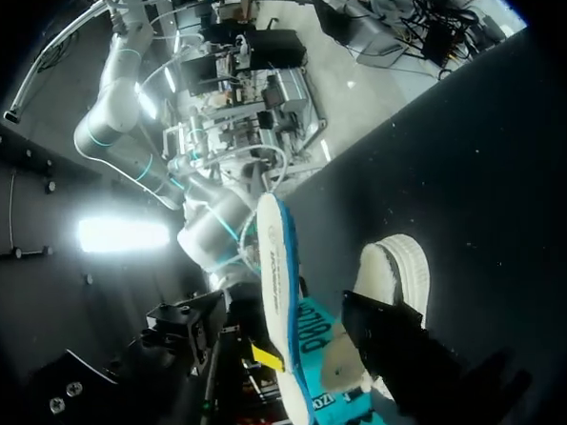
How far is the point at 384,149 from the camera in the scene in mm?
202

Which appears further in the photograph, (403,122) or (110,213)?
(110,213)

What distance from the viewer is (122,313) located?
5.818 feet

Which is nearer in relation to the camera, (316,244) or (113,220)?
(316,244)

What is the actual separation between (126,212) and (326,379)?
3.294 m

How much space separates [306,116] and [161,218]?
125.51 inches

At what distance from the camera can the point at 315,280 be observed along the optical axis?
596 millimetres

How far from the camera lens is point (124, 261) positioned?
212.7cm

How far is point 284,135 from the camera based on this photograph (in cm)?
270.8

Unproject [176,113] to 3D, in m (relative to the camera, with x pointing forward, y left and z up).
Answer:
(3.699, 2.390, 2.260)

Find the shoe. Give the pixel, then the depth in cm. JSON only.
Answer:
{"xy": [394, 277], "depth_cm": 16.7}

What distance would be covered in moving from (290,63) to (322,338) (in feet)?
7.042

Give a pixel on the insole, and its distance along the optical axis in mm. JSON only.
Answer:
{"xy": [274, 292], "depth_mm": 146}

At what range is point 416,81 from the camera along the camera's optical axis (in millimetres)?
600

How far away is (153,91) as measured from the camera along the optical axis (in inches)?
117.72

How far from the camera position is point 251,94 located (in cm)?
239.9

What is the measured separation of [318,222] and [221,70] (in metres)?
2.024

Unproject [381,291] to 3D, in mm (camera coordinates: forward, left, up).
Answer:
(183, -104, -82)

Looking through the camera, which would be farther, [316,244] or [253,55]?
[253,55]
